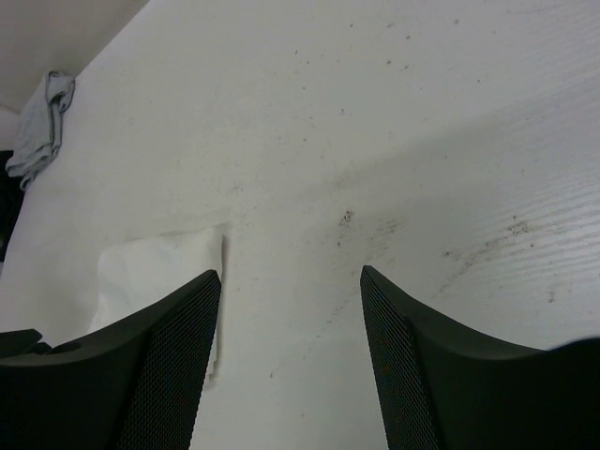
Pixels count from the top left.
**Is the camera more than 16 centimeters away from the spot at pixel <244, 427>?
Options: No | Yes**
Yes

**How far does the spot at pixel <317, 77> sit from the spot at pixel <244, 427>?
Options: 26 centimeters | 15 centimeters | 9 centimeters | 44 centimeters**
26 centimeters

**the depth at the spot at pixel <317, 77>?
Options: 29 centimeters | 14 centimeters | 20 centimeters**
29 centimeters

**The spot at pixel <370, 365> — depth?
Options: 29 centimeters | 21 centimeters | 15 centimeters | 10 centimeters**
21 centimeters

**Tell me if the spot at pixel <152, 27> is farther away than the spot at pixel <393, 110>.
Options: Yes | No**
Yes

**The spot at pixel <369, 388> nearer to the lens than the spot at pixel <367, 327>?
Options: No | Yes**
No

